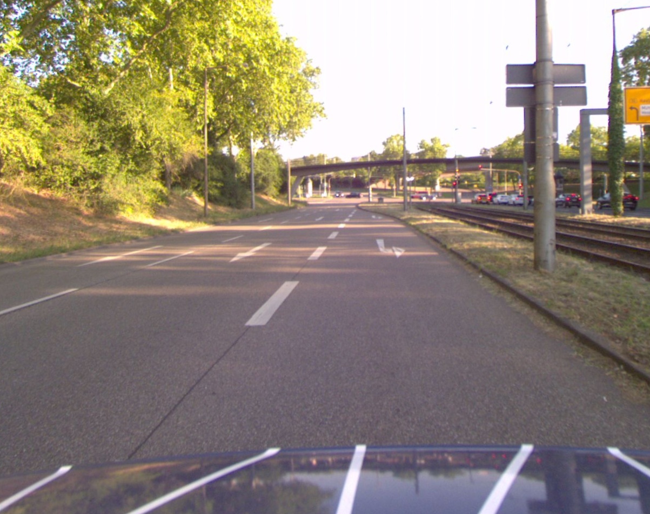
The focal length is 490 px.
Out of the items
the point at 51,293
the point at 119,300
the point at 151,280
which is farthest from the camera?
the point at 151,280

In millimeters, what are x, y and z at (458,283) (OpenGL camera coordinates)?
(2448, -456, -8834)

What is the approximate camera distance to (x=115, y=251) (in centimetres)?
1743

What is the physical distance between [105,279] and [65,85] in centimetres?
2207

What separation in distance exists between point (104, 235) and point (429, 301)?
55.6 feet

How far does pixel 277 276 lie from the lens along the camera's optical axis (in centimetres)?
1053

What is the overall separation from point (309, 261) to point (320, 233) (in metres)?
9.08

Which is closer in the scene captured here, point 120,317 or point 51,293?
point 120,317

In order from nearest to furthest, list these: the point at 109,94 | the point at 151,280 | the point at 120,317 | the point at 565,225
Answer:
the point at 120,317 < the point at 151,280 < the point at 565,225 < the point at 109,94

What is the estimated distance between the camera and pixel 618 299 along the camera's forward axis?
6.40 m

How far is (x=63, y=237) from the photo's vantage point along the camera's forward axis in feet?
61.6

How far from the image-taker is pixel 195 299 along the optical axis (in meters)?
8.58

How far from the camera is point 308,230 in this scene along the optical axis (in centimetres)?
2354

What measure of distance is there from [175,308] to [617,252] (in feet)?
35.6

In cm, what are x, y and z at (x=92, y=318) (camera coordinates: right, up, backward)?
(-332, -84, -754)

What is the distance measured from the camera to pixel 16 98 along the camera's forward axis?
55.9 ft

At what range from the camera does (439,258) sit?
1208 cm

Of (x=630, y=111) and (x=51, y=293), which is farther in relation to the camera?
(x=630, y=111)

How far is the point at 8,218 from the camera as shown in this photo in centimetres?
1884

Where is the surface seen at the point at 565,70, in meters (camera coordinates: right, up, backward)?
(4.07, 3.13, -7.70)

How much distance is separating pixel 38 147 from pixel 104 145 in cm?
894

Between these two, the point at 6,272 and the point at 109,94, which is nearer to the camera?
the point at 6,272

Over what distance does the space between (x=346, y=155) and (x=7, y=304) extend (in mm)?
68001
